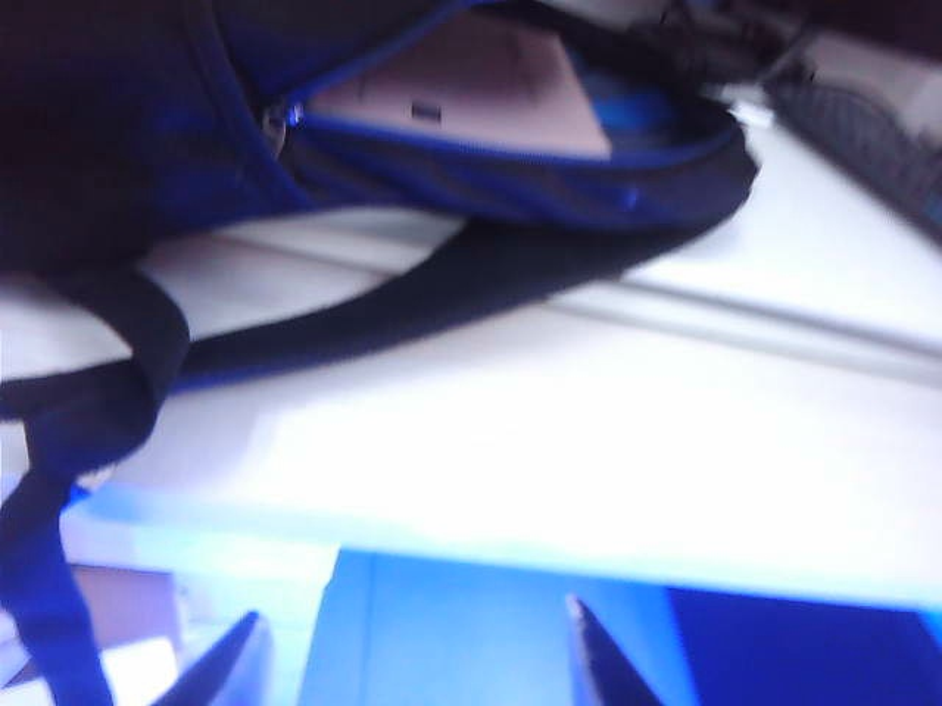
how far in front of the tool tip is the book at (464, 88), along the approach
0.329 m
